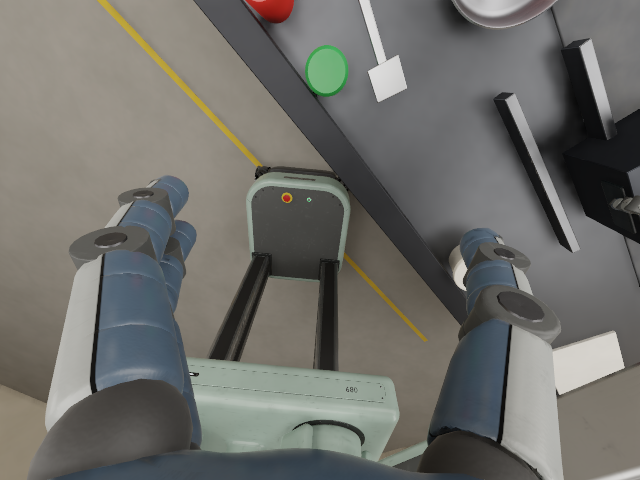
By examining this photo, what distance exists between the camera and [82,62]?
1.148m

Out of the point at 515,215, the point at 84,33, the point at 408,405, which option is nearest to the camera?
the point at 515,215

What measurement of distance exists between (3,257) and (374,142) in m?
2.605

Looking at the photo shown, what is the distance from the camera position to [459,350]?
6.9 centimetres

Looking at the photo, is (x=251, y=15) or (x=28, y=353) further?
(x=28, y=353)

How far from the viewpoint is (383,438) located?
0.513 meters

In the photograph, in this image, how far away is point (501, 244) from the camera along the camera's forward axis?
0.360ft

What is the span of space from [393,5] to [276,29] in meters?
0.172

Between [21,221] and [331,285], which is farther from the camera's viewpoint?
[21,221]

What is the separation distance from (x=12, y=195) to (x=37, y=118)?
1.867 ft

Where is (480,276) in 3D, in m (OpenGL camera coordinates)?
(0.058, -0.013, -0.094)

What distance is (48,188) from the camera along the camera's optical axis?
147.3cm

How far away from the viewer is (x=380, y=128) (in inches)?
17.79

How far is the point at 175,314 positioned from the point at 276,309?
78.9cm

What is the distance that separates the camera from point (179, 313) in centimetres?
196.4

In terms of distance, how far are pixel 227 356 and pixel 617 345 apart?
43.80 inches

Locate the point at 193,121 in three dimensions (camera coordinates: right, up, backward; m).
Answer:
(-0.613, 0.575, -1.254)

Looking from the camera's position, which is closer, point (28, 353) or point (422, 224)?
point (422, 224)

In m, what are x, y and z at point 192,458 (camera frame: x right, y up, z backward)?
(-0.017, -0.028, -0.034)

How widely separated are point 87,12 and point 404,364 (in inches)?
110.39

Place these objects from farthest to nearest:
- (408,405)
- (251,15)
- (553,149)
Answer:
1. (408,405)
2. (553,149)
3. (251,15)

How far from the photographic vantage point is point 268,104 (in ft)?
3.942

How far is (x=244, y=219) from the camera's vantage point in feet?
4.988
